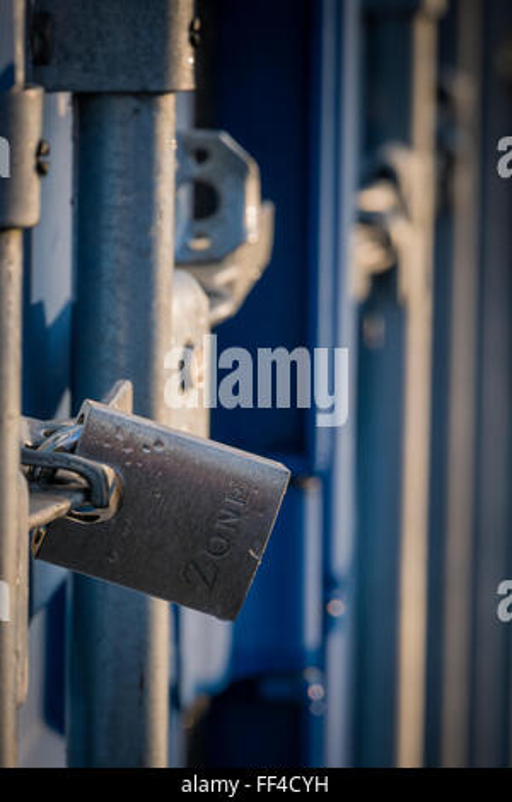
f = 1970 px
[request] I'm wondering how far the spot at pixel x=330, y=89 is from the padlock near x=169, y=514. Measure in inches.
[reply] 22.0
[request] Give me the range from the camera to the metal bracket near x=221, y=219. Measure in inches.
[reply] 31.9
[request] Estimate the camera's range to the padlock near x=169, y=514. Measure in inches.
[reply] 23.7
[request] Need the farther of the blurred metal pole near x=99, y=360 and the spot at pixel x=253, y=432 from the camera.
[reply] spot at pixel x=253, y=432
